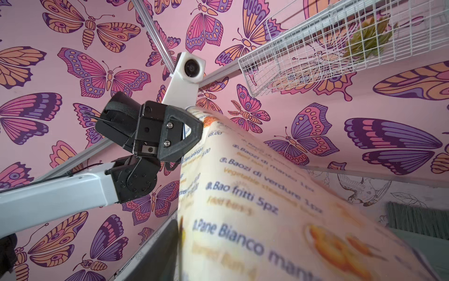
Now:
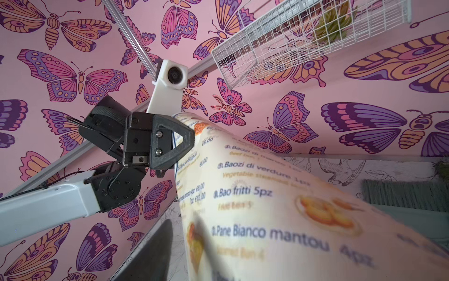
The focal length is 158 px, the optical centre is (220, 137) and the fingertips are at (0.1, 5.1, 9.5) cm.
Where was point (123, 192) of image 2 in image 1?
[140, 184]
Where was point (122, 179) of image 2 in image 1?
[139, 173]
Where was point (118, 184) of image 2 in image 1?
[135, 177]
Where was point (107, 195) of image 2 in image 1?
[125, 186]
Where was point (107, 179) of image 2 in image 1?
[126, 171]
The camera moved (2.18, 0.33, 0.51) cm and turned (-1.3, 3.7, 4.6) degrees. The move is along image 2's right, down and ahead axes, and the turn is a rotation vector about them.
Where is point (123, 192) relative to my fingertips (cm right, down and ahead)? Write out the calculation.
Match in image 1: (140, 184)
Lens distortion: small
Corrected for the turn = (140, 184) rotated by (1.3, -3.7, -4.6) degrees = (131, 189)
Disparity in x = 131 - 123 = 8 px, too small to triangulate
Depth ~ 28.0 cm
Right of the camera ~ -17.2 cm
Down from the camera ~ 9.0 cm
From the fingertips = (right, down, depth) - fingertips = (-17.2, 9.0, 28.0) - (0.1, 5.1, 9.5) = (-17.3, 3.9, 18.5) cm
Would the fingertips close on that exact spot? no
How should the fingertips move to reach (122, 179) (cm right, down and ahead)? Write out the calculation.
Match in image 1: (139, 173)
Lens distortion: small
Corrected for the turn = (139, 173) rotated by (1.3, -3.7, -4.6) degrees = (129, 177)
Disparity in x = 129 - 122 = 7 px, too small to triangulate
Depth ~ 27.5 cm
Right of the camera ~ -17.1 cm
Down from the camera ~ 6.8 cm
From the fingertips = (right, down, depth) - fingertips = (-17.1, 6.8, 27.5) - (0.1, 5.1, 9.5) = (-17.2, 1.7, 18.0) cm
Would the fingertips close on that exact spot? no
